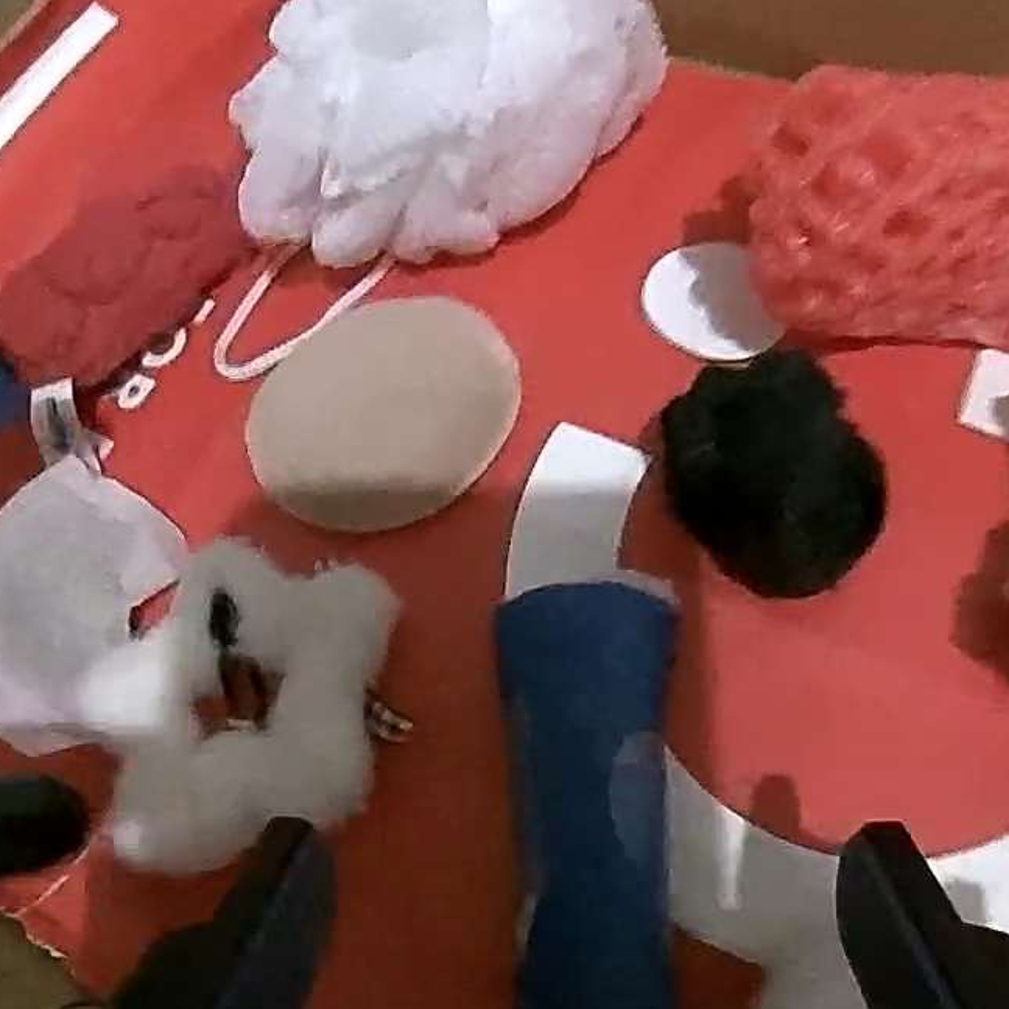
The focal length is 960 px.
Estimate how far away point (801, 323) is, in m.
0.17
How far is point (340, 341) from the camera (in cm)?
18.7
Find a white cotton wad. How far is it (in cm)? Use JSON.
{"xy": [444, 86], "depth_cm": 15.6}
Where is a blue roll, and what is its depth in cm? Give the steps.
Position in the image: (583, 648)
Endpoints: (516, 820), (665, 820)
Apparent size = 665 - 516 = 149 px
Real size ≈ 2.3 cm
Distance = focal length × real size / apparent size = 960 × 2.3 / 149 = 14.8 cm
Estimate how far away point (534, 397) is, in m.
0.19
